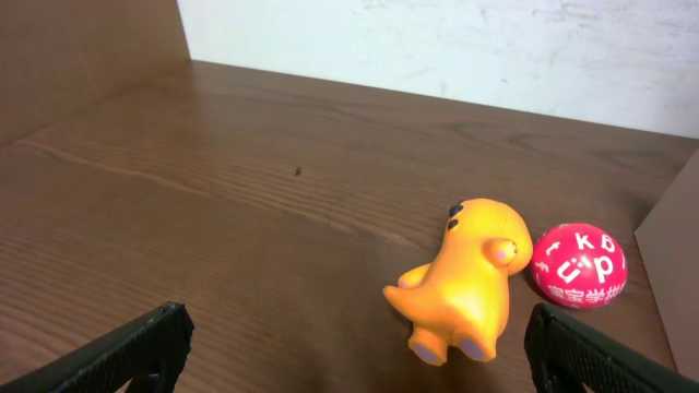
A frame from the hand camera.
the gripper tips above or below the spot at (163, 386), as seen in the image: above
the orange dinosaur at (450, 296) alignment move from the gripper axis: 58 mm right, 73 mm down
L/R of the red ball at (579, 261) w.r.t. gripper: right
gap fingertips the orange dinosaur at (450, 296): 131 mm
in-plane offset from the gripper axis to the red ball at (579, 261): 158 mm right, 76 mm down
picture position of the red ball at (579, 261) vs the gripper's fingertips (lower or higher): higher
